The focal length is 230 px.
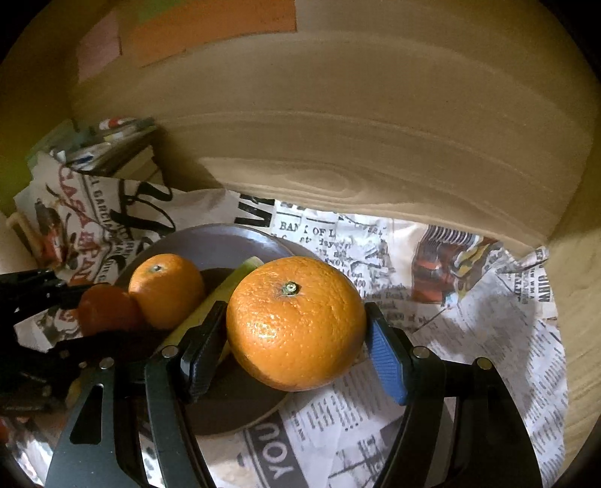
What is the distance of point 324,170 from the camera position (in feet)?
0.70

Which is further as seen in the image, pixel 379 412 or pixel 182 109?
pixel 182 109

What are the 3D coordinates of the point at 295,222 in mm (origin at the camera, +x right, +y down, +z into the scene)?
(2, -30, 254)

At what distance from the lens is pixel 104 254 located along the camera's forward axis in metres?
0.23

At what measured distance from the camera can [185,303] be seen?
5.76 inches

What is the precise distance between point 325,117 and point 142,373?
21.1cm

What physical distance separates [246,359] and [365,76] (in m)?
0.20

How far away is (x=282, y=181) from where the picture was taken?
9.44 inches

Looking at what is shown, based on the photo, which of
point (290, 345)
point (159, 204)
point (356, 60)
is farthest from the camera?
point (159, 204)

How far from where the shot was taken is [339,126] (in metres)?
0.18

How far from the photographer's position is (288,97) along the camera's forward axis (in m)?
0.17

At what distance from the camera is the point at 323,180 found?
8.78 inches

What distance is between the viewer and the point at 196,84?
17.9 cm

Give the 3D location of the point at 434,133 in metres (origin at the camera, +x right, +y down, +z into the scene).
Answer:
(0.117, -0.095, 0.149)

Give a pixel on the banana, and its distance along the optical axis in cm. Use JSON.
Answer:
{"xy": [222, 293], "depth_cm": 14.9}

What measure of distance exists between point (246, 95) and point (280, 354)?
8.31 inches

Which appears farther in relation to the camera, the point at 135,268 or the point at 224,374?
the point at 135,268

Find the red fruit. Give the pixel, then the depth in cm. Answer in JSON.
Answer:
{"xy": [106, 307], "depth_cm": 10.9}

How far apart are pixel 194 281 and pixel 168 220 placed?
13.1 cm
